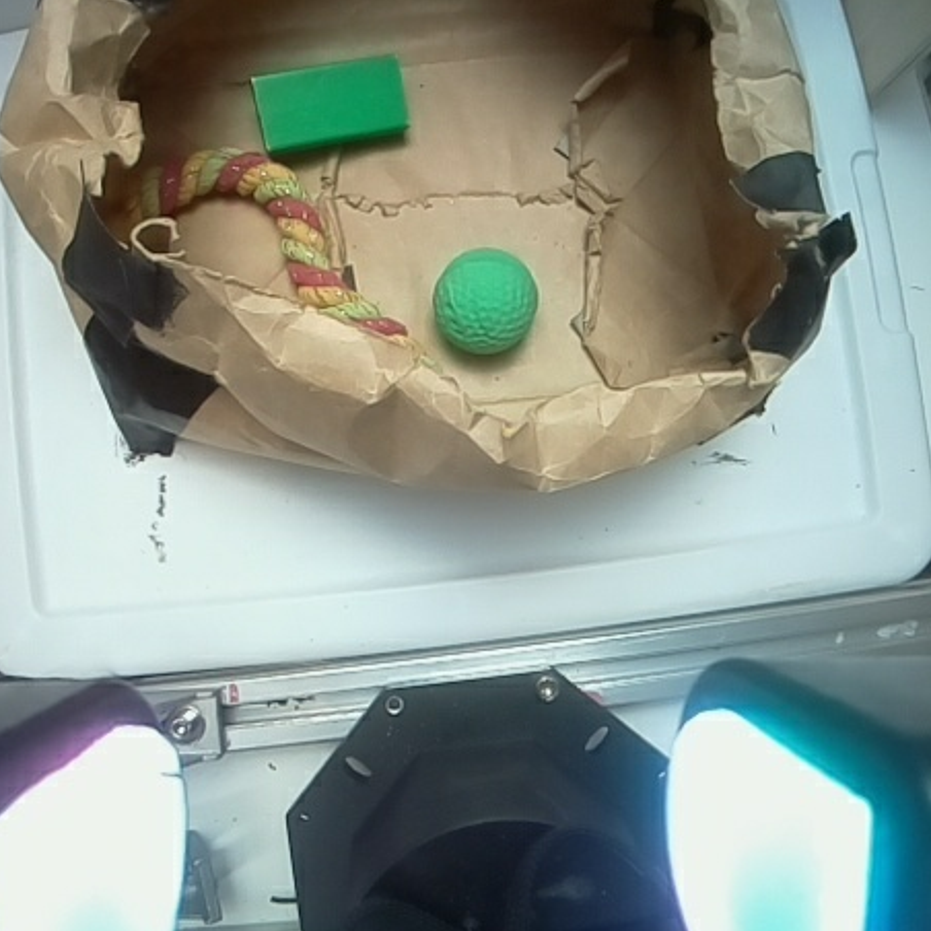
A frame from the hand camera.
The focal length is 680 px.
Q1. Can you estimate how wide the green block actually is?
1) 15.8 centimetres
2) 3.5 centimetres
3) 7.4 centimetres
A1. 2

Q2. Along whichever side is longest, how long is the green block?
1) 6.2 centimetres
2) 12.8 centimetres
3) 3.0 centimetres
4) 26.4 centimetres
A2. 1

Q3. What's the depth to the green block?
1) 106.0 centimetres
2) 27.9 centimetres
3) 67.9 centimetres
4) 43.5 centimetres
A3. 2

